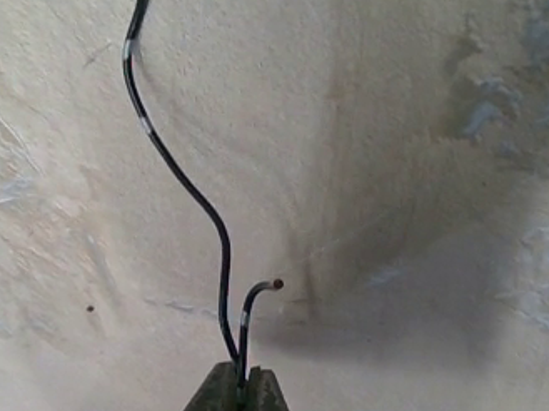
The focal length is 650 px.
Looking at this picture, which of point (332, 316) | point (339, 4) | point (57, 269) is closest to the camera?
point (339, 4)

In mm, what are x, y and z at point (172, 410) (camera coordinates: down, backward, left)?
(63, -196, 31)

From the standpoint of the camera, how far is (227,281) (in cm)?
14.5

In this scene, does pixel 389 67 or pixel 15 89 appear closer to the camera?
pixel 389 67

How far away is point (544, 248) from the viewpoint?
0.361 feet

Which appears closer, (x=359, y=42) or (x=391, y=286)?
(x=359, y=42)

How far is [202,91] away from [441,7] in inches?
1.66

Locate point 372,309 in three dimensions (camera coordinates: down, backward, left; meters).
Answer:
(0.022, -0.135, -0.021)

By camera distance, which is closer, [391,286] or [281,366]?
[391,286]

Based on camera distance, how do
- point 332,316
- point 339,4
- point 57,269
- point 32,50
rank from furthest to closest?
point 57,269 > point 332,316 > point 32,50 > point 339,4

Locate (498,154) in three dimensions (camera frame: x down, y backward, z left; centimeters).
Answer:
(-0.8, -10.2, -3.5)

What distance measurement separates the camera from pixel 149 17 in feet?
0.351

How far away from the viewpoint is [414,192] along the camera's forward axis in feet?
0.367

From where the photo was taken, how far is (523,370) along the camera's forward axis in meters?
0.131

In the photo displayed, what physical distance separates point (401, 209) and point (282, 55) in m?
0.034

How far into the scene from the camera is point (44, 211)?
0.494 ft

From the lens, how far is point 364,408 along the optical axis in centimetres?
16.0

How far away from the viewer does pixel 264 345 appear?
156 mm

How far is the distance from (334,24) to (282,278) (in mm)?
59

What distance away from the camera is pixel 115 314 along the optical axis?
0.555 feet

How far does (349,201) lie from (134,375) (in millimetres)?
103

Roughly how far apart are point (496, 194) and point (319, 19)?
40 millimetres
